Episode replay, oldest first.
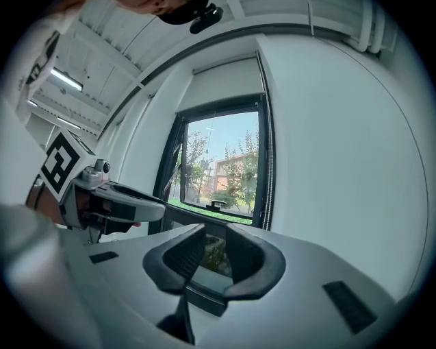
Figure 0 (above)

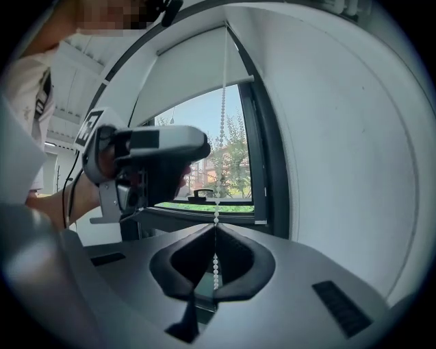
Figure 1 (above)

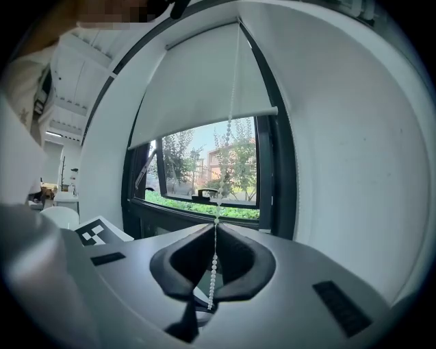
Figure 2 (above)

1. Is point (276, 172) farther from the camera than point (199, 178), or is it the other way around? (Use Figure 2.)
point (199, 178)
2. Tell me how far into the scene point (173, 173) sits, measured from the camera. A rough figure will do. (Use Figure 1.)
14 centimeters
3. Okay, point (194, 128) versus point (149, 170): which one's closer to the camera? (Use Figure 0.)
point (149, 170)
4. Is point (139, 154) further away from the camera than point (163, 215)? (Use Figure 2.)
yes
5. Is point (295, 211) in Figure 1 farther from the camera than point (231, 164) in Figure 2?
no
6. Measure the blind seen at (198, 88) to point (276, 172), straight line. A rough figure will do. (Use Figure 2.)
45 centimeters
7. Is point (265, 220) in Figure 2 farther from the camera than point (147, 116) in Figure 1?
no
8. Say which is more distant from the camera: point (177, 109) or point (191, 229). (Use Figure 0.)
point (177, 109)
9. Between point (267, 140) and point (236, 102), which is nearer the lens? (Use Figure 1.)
point (267, 140)
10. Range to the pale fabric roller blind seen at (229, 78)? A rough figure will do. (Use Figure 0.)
70 centimeters
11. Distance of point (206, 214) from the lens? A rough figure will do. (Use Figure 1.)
32 centimeters
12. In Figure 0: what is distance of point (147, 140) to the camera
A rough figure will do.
63 centimeters
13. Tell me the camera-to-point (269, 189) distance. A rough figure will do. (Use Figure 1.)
25 centimeters
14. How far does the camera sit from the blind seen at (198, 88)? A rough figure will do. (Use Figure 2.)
36 centimeters
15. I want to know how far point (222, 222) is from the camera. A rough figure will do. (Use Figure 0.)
50 centimeters
